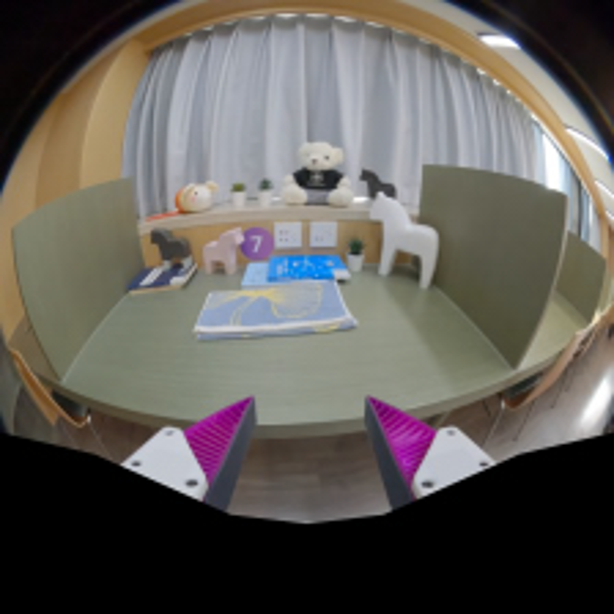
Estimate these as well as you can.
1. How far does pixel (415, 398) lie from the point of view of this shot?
about 0.347 m
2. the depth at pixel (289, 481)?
about 0.810 m
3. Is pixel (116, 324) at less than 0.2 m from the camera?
no
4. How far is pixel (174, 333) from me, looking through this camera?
about 0.489 m
